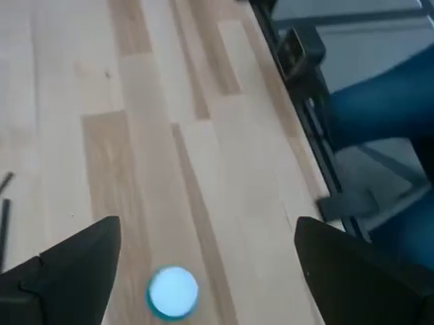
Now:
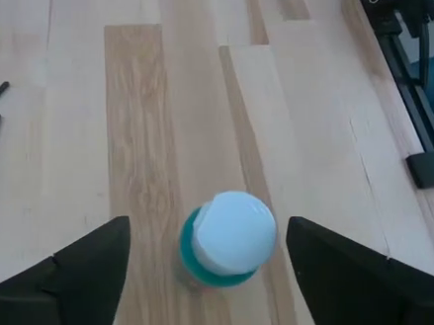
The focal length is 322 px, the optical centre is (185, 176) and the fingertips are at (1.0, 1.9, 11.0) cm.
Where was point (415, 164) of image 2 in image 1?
[322, 205]
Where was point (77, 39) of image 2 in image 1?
[61, 129]
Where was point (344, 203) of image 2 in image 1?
[271, 241]
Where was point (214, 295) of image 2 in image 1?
[179, 321]
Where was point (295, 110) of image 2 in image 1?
[232, 171]
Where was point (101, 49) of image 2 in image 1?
[80, 136]
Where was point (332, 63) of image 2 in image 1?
[259, 129]
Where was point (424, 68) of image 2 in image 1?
[326, 127]
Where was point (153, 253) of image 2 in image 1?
[133, 294]
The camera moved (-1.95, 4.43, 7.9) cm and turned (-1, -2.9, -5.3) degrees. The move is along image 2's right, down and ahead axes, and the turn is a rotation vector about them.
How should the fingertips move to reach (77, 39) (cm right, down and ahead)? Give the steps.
Match in image 1: (61, 129)
Lens distortion: small
With the camera's turn undone = (61, 129) rotated by (1, 2.9, 5.3) degrees = (84, 114)
Disparity in y = 114 − 39 = 75 px
Pixels from centre = 114 − 176 = -62 px
Depth = (focal length × move down − pixels from centre × move ahead) ÷ disparity = (322 × 4.43 − (-62) × 7.9) ÷ 75 = (1426.46 − (-489.8)) ÷ 75 = 1916.26 ÷ 75 = 25.6 cm
Right of the camera ≈ -8.7 cm
Down from the camera ≈ -11.0 cm
Offset = (right, down, depth) − fingertips = (-8.7, -11.0, 25.6) − (1.0, 1.9, 11.0) = (-9.7, -12.9, 14.6) cm
Between the fingers? no
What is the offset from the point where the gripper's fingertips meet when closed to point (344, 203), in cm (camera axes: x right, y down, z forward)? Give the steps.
Match in image 1: (271, 241)
Lens distortion: small
With the camera's turn undone = (271, 241) rotated by (1, 2.9, 5.3) degrees = (282, 245)
Disparity in x = 282 − 344 = -62 px
Pixels from centre = 282 − 185 = 97 px
Depth = (focal length × move right − pixels from centre × move ahead) ÷ disparity = (322 × (-1.95) − 97 × 7.9) ÷ (-62) = (-627.9 − 766.3) ÷ (-62) = -1394.2 ÷ (-62) = 22.5 cm
Right of the camera = (x − centre x) × depth ÷ focal length = (344 − 185) × 22.5 ÷ 322 = 11.1 cm
Down from the camera = (y − centre y) × depth ÷ focal length = (203 − 176) × 22.5 ÷ 322 = 1.9 cm
Offset = (right, down, depth) − fingertips = (11.1, 1.9, 22.5) − (1.0, 1.9, 11.0) = (10.1, 0.0, 11.5) cm
Between the fingers? no
